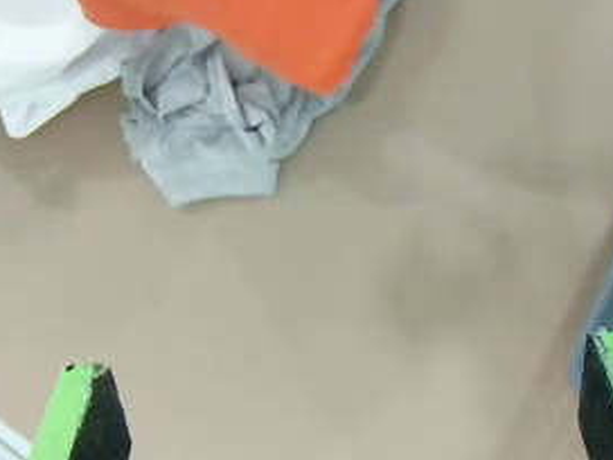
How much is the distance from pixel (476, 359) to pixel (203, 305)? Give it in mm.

204 millimeters.

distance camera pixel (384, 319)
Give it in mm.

576 millimeters.

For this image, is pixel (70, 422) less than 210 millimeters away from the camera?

Yep.

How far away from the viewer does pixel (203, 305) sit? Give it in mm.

613 millimeters.

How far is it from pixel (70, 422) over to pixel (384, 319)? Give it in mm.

466 millimeters.

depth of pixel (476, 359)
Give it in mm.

557 millimeters.

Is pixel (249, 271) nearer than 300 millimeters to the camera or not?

Nope.

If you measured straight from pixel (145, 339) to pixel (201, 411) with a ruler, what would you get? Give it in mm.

70 millimeters.

